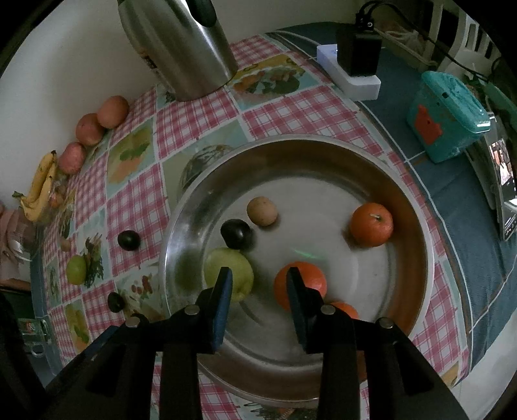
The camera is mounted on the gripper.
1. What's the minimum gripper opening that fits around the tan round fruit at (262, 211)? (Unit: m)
Looks like 0.030 m.
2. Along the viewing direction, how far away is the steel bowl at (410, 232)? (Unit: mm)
Its depth is about 128 mm.
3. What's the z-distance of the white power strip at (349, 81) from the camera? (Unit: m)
Around 0.172 m.
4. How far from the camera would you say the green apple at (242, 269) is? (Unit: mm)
The depth is 154 mm.
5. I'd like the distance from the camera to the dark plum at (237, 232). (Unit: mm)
Roughly 168 mm from the viewpoint.
